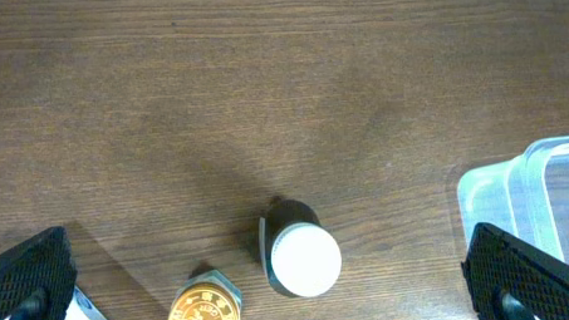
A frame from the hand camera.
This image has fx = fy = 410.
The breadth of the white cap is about 0.032 metres.
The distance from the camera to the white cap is 0.179 metres.
